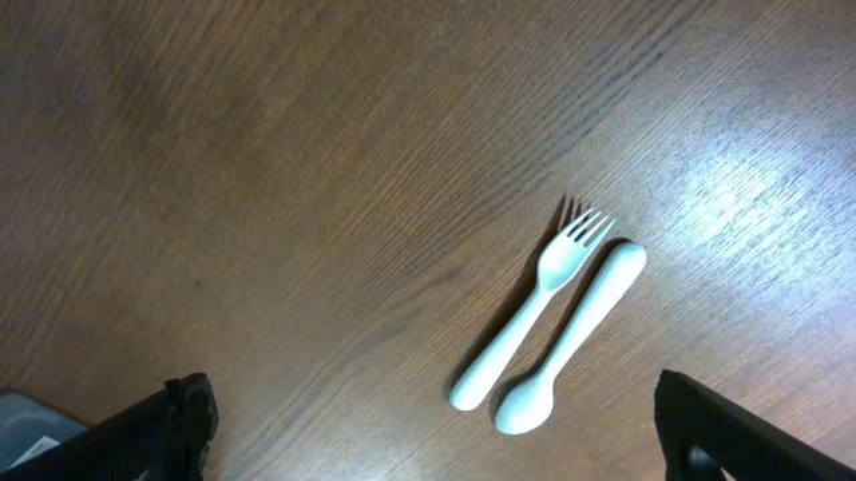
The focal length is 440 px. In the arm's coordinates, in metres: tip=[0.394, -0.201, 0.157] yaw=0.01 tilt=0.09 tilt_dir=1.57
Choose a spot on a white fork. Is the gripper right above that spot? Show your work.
White fork: at (563, 258)
Going straight down, the gripper lands at: (425, 206)
Gap right in the image ≈ 0.081 m
Gap up in the image ≈ -0.030 m
Image right, in the arm's axes = (cos(yaw), sin(yaw)) = (cos(0.01), sin(0.01)) = (1.000, 0.010)
Image up, in the arm's axes = (-sin(yaw), cos(yaw)) = (-0.010, 1.000)
Move = gap right × image right + gap up × image up = 0.081 × (1.000, 0.010) + (-0.030) × (-0.010, 1.000) = (0.081, -0.029) m
Target = tip + move = (0.394, -0.201) + (0.081, -0.029) = (0.475, -0.230) m
Length of the move = √(0.081² + (-0.029)²) = 0.086 m
Lined up (within 0.02 m)? 0.086 ≥ 0.02, so no
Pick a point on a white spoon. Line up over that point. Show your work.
White spoon: at (527, 402)
Going straight down, the gripper lands at: (425, 206)
Gap right in the image ≈ 0.069 m
Gap up in the image ≈ -0.135 m
Image right, in the arm's axes = (cos(yaw), sin(yaw)) = (cos(0.01), sin(0.01)) = (1.000, 0.010)
Image up, in the arm's axes = (-sin(yaw), cos(yaw)) = (-0.010, 1.000)
Move = gap right × image right + gap up × image up = 0.069 × (1.000, 0.010) + (-0.135) × (-0.010, 1.000) = (0.070, -0.134) m
Target = tip + move = (0.394, -0.201) + (0.070, -0.134) = (0.464, -0.335) m
Length of the move = √(0.070² + (-0.134)²) = 0.151 m
Lined up to begin with (within 0.02 m)? 0.151 ≥ 0.02, so no
